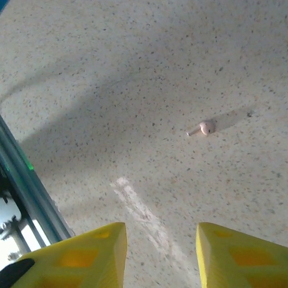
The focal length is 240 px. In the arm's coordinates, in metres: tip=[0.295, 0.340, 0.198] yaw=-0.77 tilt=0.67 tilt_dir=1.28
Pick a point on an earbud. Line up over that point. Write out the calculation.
Earbud: pixel (206, 127)
Going straight down, the gripper lands at: (217, 196)
Error right in the picture ≈ -0.009 m
Error up in the picture ≈ 0.079 m
Picture right, in the arm's axes = (cos(yaw), sin(yaw)) = (cos(-0.77), sin(-0.77)) = (0.718, -0.696)
Picture up, in the arm's axes = (-sin(yaw), cos(yaw)) = (0.696, 0.718)
Move = error right × picture right + error up × picture up = -0.009 × (0.718, -0.696) + 0.079 × (0.696, 0.718) = (0.049, 0.063) m
Goal = tip + move = (0.295, 0.340) + (0.049, 0.063) = (0.344, 0.403) m
Length of the move = √(0.049² + 0.063²) = 0.080 m
Lined up to begin with (within 0.02 m)? 0.080 ≥ 0.02, so no
